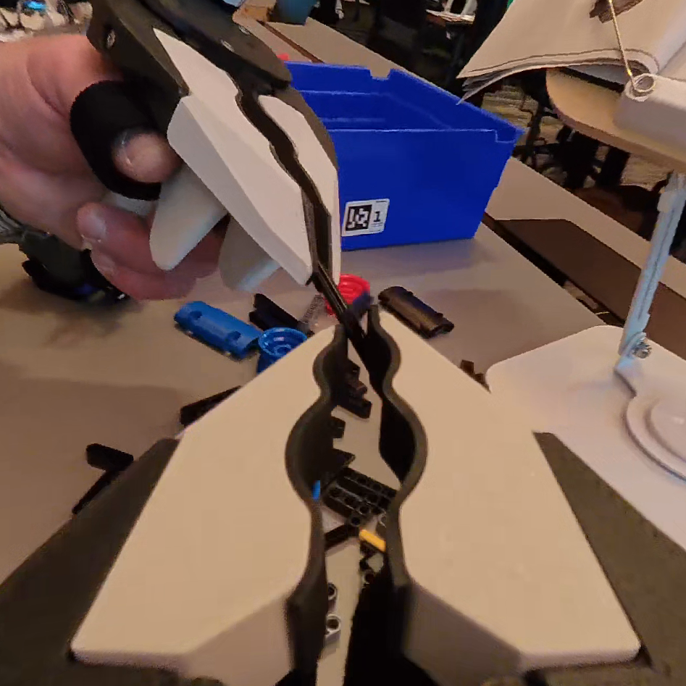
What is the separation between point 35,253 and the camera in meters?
0.378

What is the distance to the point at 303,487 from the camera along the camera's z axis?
8.6 centimetres

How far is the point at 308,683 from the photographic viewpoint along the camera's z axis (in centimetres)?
20.1

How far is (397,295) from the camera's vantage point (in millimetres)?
429

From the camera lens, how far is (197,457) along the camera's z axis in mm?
89

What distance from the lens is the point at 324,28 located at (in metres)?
1.340
